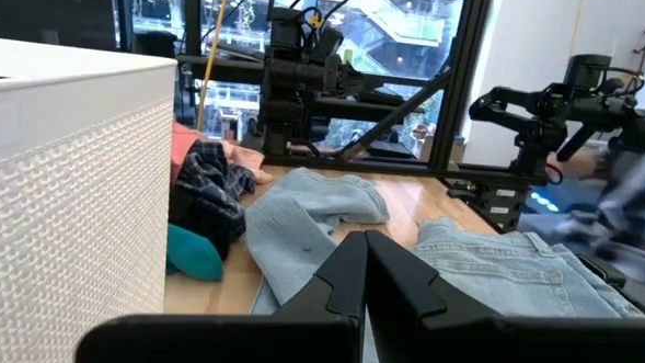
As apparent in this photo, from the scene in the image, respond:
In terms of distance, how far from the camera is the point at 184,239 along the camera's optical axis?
1.155 ft

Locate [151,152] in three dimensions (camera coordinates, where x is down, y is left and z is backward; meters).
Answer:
(-0.019, 0.114, -0.239)

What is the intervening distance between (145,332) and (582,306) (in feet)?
1.420

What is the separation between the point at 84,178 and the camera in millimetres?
161

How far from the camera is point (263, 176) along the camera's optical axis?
679 mm

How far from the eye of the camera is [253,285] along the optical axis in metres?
0.378

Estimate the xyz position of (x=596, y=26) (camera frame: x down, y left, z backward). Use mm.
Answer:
(-1301, -2309, -2944)

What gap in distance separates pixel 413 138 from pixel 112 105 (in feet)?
2.780

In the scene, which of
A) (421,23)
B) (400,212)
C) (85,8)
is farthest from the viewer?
(421,23)

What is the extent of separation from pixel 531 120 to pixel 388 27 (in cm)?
267.7

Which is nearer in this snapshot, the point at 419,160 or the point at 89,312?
the point at 89,312

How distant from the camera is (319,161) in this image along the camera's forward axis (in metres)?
0.788

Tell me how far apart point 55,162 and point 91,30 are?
3.007 metres

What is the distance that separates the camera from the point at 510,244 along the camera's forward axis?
430mm

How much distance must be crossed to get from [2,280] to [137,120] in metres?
0.114

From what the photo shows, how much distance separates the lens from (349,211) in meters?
0.523

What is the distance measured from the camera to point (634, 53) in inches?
117.92

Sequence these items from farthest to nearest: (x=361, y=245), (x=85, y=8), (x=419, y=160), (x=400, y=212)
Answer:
(x=85, y=8), (x=419, y=160), (x=400, y=212), (x=361, y=245)

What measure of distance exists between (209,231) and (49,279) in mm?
273

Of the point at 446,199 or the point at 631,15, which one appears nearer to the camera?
the point at 446,199

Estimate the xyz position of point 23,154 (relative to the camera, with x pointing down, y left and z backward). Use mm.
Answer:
(-9, 100, -120)

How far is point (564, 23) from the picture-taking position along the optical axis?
294.8cm

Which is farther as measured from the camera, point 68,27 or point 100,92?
point 68,27
